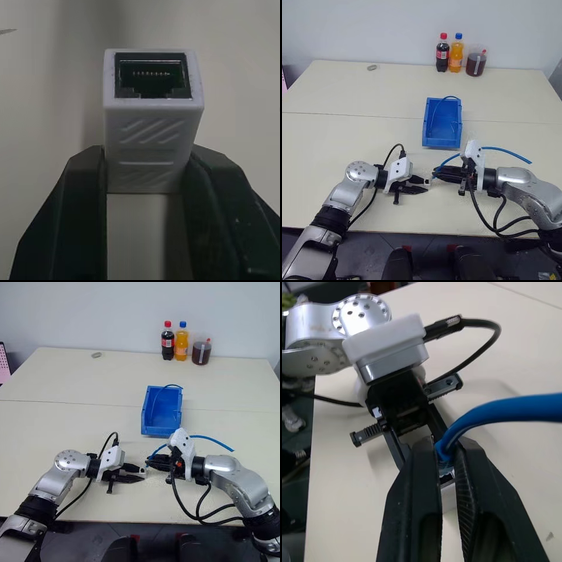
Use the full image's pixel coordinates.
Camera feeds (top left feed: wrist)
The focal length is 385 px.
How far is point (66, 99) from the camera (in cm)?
12.3
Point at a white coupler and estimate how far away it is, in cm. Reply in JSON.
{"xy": [150, 115], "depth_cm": 7.7}
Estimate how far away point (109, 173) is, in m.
0.09
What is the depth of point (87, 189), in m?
0.07
